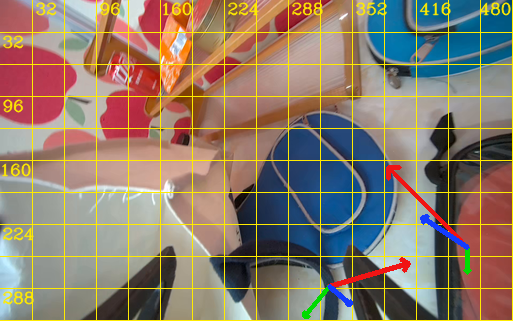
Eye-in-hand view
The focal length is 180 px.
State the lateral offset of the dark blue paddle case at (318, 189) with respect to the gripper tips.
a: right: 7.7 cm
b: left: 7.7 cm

a

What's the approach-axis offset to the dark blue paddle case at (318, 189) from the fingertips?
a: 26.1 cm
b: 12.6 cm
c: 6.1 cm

b

